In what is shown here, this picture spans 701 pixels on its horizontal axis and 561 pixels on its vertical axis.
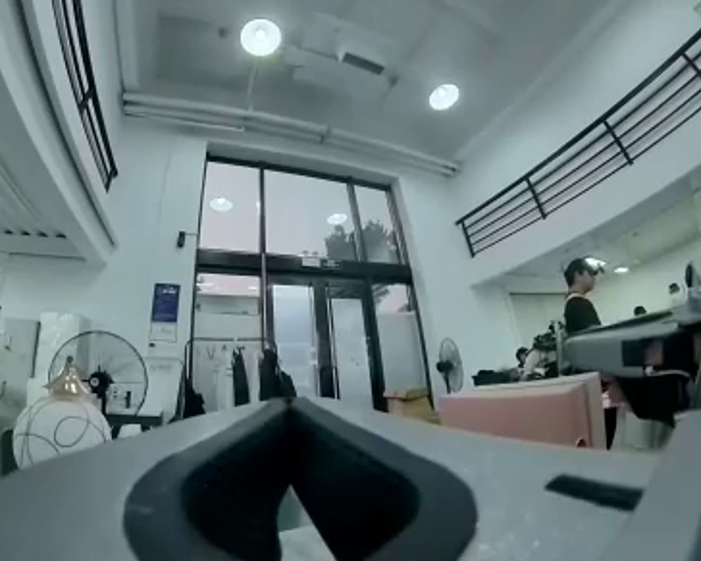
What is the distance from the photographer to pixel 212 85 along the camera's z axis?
3.82 m

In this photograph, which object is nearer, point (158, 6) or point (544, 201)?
point (158, 6)

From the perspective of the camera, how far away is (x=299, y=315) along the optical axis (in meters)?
3.92

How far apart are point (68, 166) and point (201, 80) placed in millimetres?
3354

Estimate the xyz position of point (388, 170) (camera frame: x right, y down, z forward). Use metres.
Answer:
(0.755, -2.046, 5.341)

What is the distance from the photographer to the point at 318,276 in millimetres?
4260

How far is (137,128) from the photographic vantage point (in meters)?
3.17

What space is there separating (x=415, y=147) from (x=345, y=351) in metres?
4.20

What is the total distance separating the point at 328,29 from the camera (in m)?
3.16

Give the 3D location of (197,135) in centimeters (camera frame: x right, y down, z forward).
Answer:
(-224.3, -220.4, 366.3)

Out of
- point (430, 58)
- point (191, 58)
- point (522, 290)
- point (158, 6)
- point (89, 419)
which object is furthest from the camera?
point (522, 290)

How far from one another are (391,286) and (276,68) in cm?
398.8

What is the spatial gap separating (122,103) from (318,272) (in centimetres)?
382.6

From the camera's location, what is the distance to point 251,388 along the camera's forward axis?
2.77 meters

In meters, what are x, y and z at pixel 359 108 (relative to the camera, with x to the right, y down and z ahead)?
(0.262, -3.074, 4.815)

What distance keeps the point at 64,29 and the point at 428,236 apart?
553.7 centimetres

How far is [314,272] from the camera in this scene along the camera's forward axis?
4.21 m

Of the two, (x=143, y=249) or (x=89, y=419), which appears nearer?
(x=89, y=419)

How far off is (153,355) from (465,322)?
465.0 cm

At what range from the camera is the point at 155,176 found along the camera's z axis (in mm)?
3154

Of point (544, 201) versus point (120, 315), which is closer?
point (120, 315)

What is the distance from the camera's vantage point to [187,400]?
255.7 cm

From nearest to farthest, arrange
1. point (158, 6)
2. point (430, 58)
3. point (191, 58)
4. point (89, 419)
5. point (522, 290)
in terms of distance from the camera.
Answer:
point (89, 419) < point (158, 6) < point (191, 58) < point (430, 58) < point (522, 290)
